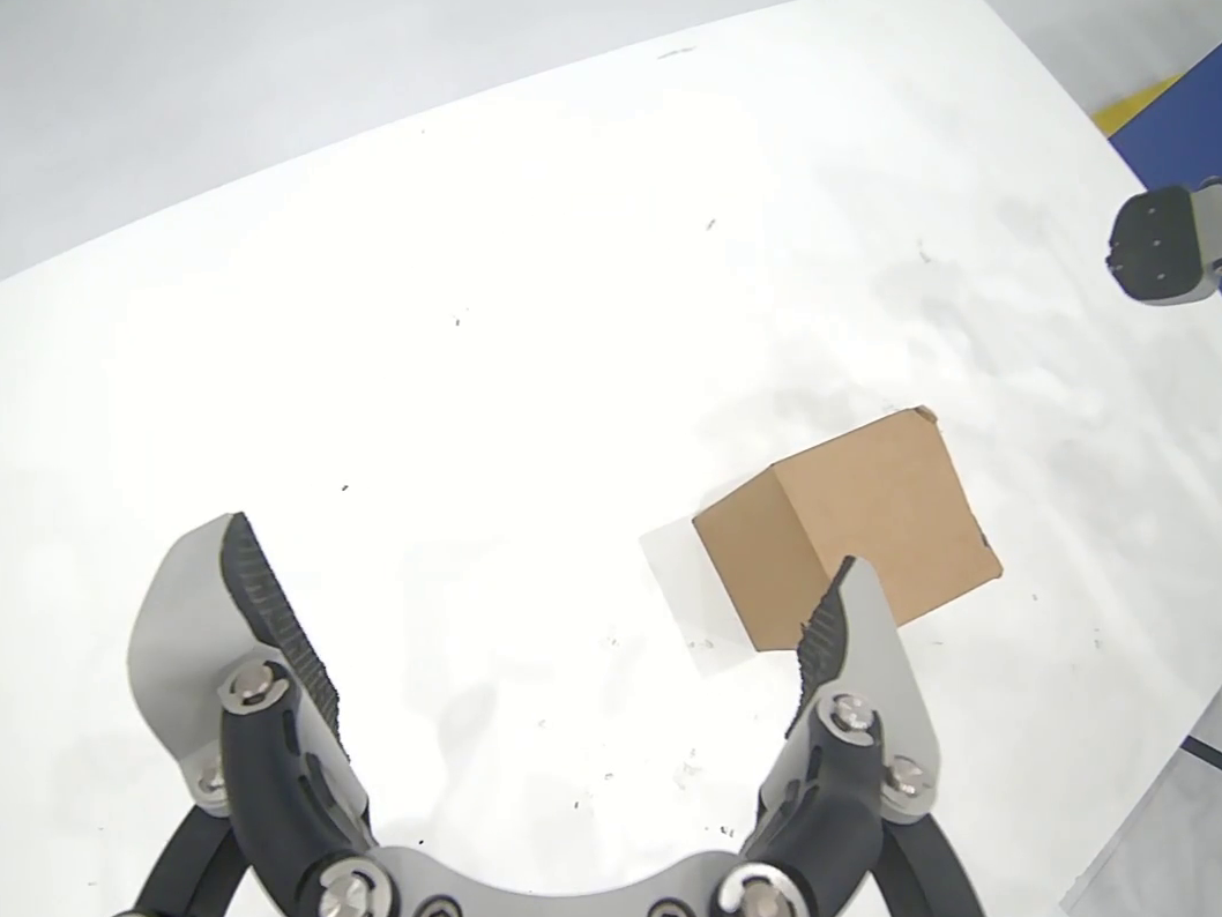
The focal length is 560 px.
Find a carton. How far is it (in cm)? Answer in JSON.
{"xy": [858, 529], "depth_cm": 21.7}
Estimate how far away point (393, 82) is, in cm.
114.9
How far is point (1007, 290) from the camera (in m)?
0.376
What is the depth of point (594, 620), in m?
0.279
